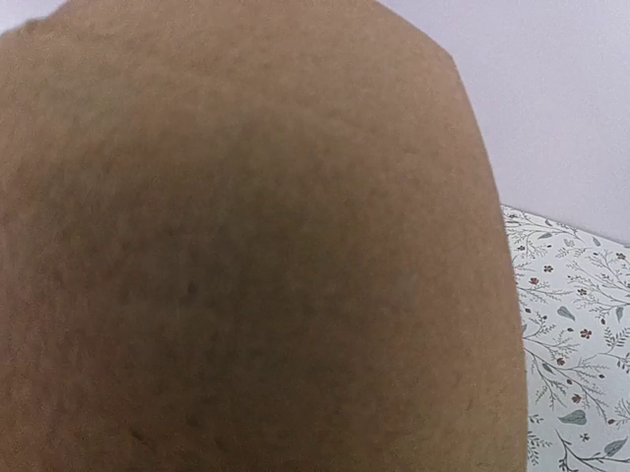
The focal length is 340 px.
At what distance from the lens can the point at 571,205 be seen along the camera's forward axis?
493 mm

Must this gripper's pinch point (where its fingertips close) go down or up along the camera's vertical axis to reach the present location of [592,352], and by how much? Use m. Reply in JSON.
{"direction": "down", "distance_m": 0.093}

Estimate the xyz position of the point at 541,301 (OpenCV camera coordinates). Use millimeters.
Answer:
(323, 96, 399)

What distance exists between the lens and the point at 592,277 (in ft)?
1.281

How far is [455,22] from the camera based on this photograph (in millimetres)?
519

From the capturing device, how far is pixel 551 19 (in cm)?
36.0

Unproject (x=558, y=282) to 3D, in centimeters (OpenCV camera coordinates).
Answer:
(36.7, 7.4, 41.3)

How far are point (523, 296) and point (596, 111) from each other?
1.052 ft

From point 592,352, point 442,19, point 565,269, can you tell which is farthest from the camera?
point 442,19

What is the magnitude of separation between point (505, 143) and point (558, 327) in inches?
14.79

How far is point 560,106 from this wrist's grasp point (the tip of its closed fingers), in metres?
0.593

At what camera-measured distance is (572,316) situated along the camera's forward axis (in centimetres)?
35.6

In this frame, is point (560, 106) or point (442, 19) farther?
point (442, 19)

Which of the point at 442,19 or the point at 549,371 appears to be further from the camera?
the point at 442,19

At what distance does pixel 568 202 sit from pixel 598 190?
0.236 ft

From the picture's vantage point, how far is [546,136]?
18.98 inches

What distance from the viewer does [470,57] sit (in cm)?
53.7

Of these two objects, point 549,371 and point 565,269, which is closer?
point 549,371

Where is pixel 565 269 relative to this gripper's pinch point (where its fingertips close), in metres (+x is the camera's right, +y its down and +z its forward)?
(0.391, 0.004, 0.333)

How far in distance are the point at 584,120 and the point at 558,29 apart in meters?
0.154

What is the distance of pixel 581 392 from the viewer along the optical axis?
10.45 inches

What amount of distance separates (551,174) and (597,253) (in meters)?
0.168

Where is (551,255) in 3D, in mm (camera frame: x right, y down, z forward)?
(393, 35, 466)

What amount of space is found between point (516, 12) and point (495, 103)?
18.5 centimetres

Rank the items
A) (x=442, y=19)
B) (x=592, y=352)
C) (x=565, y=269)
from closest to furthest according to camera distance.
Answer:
(x=592, y=352), (x=565, y=269), (x=442, y=19)

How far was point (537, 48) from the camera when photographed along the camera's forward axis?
41.1cm
